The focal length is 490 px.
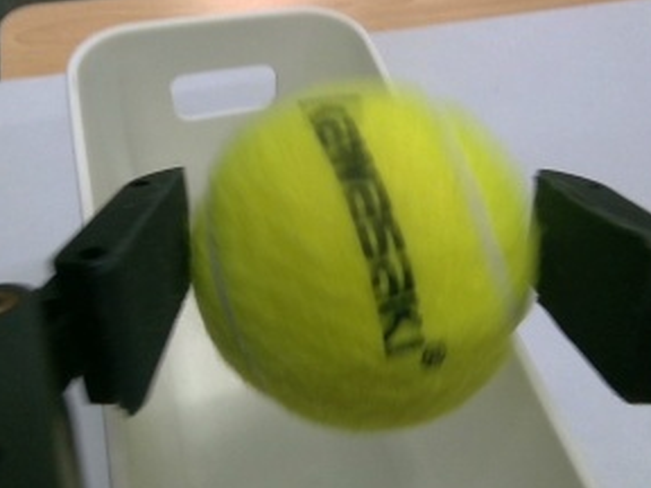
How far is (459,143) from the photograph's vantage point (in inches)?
2.70

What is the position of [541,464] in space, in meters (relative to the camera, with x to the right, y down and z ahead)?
(0.051, 0.052, 0.114)

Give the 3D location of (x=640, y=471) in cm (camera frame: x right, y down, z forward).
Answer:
(12.6, 9.1, 19.4)

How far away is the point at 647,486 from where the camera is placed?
0.191 meters

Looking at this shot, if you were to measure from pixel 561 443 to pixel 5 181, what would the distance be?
10.31 inches

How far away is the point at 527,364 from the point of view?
114 millimetres

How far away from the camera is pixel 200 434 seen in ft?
0.635

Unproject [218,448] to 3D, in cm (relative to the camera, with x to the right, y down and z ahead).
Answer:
(-4.2, 8.0, 19.1)

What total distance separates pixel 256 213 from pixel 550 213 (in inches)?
2.36

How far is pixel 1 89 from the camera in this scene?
0.273 m

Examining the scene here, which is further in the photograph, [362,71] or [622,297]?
[362,71]

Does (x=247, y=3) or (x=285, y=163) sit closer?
(x=285, y=163)

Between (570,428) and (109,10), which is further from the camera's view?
(109,10)

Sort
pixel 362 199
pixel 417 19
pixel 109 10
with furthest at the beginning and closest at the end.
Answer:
pixel 417 19 > pixel 109 10 > pixel 362 199

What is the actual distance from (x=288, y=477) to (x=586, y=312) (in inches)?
5.55

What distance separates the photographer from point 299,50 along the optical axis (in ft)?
0.610

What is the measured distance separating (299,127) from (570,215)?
0.177 feet

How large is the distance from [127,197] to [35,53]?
0.302 metres

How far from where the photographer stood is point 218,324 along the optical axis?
75 mm

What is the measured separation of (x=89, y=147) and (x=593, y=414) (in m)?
0.216

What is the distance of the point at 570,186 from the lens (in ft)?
0.308

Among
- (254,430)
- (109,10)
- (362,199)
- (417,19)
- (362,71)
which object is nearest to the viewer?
(362,199)

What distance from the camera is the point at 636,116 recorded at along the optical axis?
30.5cm
